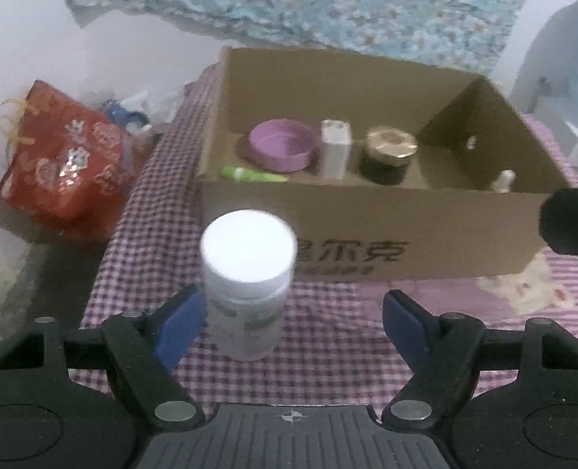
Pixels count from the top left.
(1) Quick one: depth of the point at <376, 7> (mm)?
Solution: 871 millimetres
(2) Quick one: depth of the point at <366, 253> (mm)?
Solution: 298 millimetres
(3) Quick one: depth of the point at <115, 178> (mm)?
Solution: 753 millimetres
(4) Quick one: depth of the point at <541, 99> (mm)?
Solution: 1012 millimetres
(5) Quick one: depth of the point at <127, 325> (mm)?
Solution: 94 millimetres
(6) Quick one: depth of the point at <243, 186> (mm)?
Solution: 238 millimetres
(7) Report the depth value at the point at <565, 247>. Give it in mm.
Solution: 104 millimetres
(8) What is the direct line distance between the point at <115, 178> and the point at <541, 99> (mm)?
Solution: 1207 millimetres
